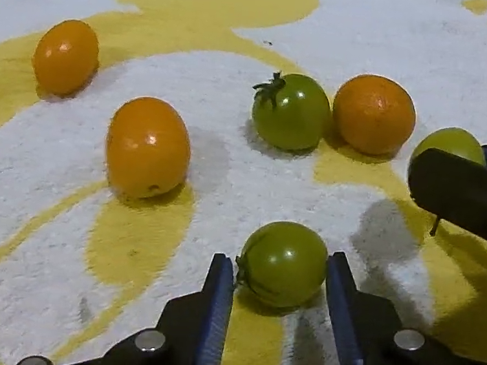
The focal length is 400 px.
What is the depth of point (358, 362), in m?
0.073
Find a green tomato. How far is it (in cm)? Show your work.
Location: (281, 263)
Endpoints: (263, 301), (303, 226)
Apparent span = √((303 − 263)² + (301 − 226)²) = 85 px
Physical span ≈ 2.7 cm
Depth = focal length × physical span / apparent span = 400 × 2.7 / 85 = 12.7 cm
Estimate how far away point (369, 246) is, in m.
0.154
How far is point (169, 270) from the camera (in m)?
0.137
